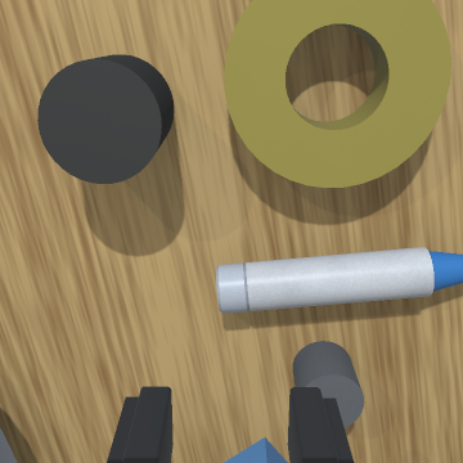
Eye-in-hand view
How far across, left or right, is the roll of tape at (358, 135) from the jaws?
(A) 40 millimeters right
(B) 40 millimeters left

A

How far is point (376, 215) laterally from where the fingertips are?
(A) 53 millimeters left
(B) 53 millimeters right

B

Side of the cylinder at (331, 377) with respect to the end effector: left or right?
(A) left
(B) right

B

